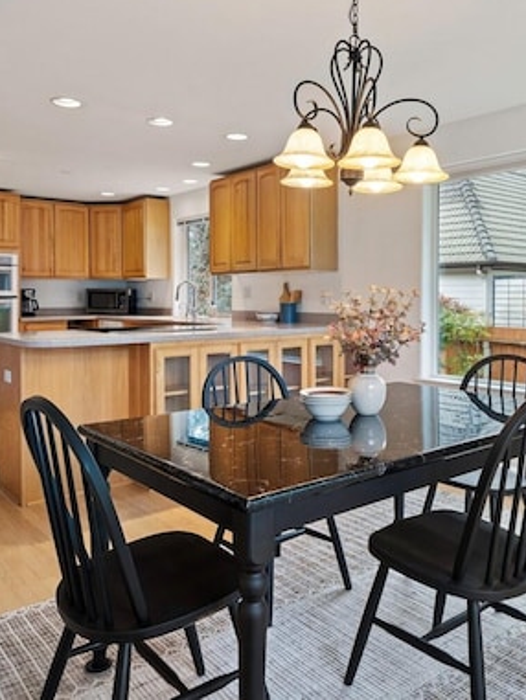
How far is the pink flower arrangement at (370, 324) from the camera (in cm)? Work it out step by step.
Endpoints: (329, 327), (422, 327)
Actual span ~ 30.6 cm
Apparent span = 422 - 329 = 93 px
Focal length ~ 620 px
Depth = focal length * actual span / apparent span = 620 * 30.6 / 93 = 204.0 cm
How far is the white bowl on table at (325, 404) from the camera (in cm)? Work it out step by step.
Endpoints: (302, 401), (350, 401)
Actual span ~ 15.7 cm
Apparent span = 350 - 302 = 48 px
Depth = focal length * actual span / apparent span = 620 * 15.7 / 48 = 202.8 cm
